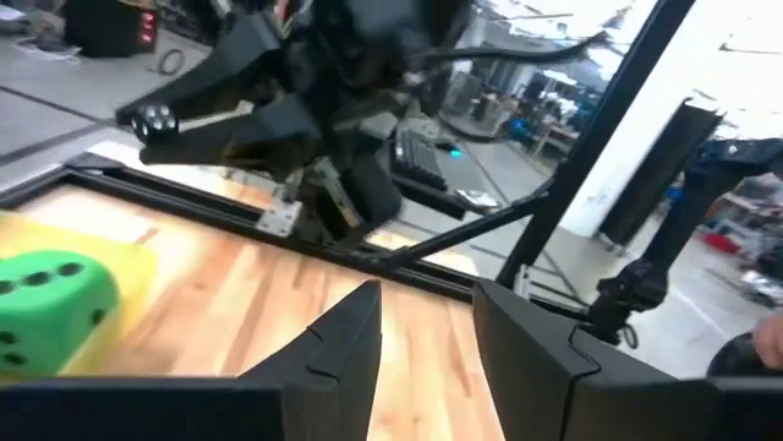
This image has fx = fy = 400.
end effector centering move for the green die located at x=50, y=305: Left by 11.0 in, then down by 4.3 in.
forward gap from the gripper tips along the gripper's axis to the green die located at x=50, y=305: 6.6 in.
